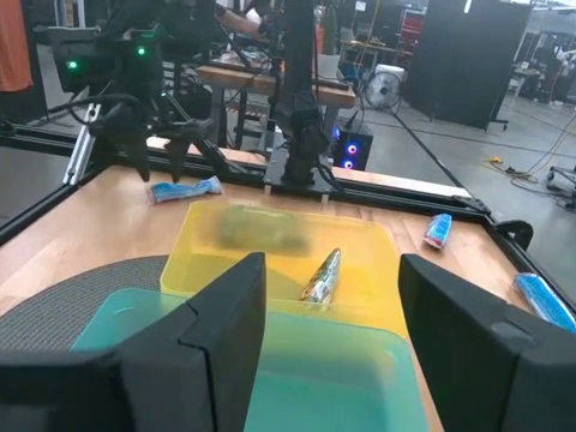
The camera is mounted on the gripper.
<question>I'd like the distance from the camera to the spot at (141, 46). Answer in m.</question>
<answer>~0.504 m</answer>
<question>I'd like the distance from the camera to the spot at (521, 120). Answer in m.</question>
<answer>~5.389 m</answer>
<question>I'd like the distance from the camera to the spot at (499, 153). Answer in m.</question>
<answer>~4.583 m</answer>
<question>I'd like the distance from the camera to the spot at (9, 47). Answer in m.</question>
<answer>~2.782 m</answer>
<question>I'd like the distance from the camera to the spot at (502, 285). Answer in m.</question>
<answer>~0.558 m</answer>
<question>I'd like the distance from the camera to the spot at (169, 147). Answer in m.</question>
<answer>~0.618 m</answer>
